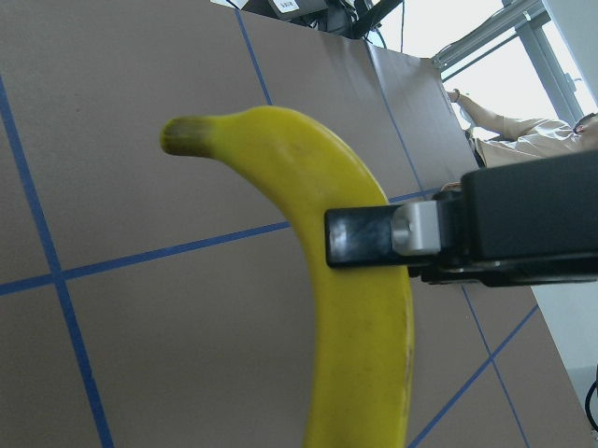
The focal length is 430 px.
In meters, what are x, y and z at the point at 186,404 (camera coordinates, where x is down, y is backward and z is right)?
(0.196, -0.473, -0.123)

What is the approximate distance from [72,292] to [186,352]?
139mm

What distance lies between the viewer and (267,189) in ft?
0.555

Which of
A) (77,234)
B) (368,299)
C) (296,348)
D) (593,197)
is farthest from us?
(296,348)

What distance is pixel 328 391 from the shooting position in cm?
15.5

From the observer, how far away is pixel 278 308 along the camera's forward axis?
1.988ft

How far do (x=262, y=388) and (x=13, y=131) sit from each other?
1.326 ft

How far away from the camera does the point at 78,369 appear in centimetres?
41.5

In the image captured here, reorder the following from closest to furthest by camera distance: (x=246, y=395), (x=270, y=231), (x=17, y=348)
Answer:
(x=17, y=348) < (x=246, y=395) < (x=270, y=231)

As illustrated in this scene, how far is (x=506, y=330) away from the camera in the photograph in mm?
1067

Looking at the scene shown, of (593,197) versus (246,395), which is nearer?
(593,197)

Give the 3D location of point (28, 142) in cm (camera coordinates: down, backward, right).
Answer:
(-8.8, -45.3, -28.4)

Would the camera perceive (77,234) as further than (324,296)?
Yes

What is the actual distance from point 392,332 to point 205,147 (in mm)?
104

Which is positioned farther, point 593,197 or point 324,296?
point 324,296

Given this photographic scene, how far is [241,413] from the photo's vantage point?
1.688ft

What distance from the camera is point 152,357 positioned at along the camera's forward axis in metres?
0.466

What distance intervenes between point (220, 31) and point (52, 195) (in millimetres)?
414

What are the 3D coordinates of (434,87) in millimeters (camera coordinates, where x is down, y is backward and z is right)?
(-410, -1281, 401)

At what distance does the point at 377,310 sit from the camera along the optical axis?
0.502ft

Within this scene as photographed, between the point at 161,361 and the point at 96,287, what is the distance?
106 mm

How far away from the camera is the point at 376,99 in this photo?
100.7 centimetres

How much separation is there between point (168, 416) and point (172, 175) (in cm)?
28.8
